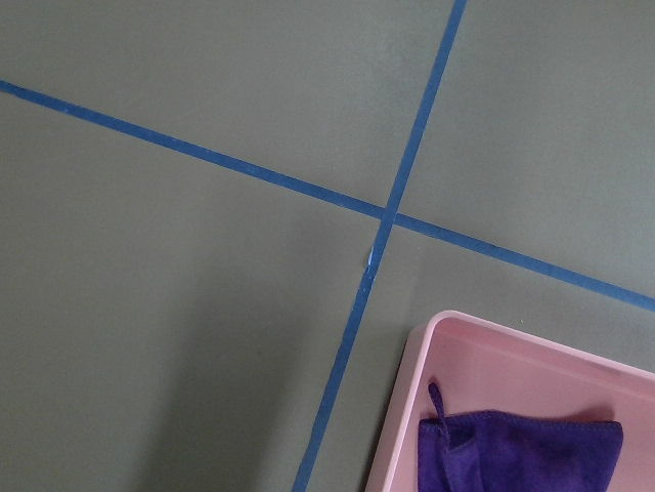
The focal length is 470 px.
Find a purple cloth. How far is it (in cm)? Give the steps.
Pixel: (481, 451)
Endpoints: (419, 436), (611, 476)
Span in the image = √((611 - 419)² + (476 - 436)²) = 196 px
Real span ≈ 14.2 cm
Distance from the camera = focal length · real span / span in the image = 470 · 14.2 / 196 = 34.1 cm
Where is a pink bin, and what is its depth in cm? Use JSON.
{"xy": [487, 366], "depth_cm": 37.2}
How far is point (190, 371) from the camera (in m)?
0.37
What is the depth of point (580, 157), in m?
0.40
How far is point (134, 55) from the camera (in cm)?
40.9
